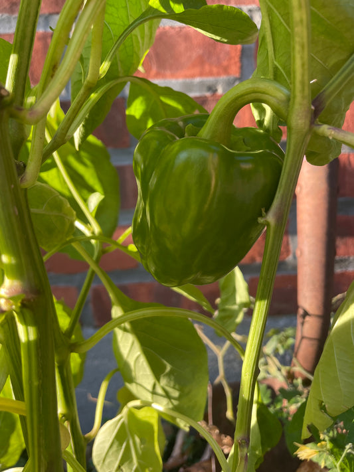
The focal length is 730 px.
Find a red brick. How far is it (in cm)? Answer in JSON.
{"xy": [188, 56], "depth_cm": 114.6}
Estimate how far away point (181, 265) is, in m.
0.67
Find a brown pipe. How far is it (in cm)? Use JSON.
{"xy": [315, 259], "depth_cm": 97.7}
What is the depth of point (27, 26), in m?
0.56
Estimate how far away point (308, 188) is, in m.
0.96
